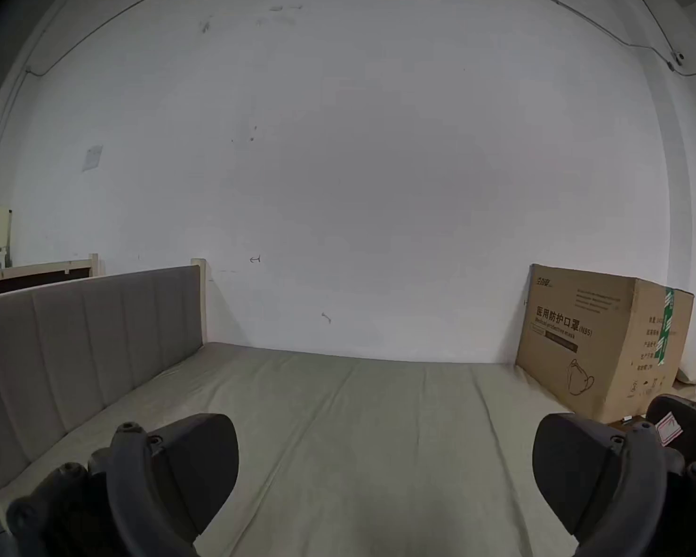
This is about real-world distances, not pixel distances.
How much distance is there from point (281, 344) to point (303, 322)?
0.494 ft

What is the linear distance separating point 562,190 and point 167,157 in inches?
79.15

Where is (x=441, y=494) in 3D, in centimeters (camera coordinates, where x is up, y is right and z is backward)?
(-42.5, 17.0, -38.9)

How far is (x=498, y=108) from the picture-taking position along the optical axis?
983 millimetres

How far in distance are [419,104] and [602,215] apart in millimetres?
1153

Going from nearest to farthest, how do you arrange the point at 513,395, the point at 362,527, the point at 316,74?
the point at 362,527, the point at 513,395, the point at 316,74

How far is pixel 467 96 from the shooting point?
39.06 inches

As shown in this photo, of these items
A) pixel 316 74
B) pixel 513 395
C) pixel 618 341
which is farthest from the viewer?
pixel 316 74

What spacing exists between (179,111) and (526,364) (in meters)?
2.17

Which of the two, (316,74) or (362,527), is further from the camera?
(316,74)

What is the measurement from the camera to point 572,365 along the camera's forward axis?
69.6 cm

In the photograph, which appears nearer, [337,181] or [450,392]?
[450,392]

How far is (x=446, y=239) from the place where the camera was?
107.8 cm

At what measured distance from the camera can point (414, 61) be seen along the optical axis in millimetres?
991

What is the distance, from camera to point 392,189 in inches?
42.23

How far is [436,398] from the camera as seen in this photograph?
31.11 inches

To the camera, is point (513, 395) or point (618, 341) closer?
point (618, 341)

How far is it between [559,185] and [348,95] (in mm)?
1109

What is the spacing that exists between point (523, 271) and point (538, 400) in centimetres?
60.8

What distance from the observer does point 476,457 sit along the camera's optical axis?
0.48 metres

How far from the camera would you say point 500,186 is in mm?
1032

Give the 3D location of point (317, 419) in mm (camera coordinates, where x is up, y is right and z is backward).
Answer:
(-377, -90, -654)

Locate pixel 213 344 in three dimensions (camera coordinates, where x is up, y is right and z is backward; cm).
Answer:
(-29.6, -63.2, -113.2)
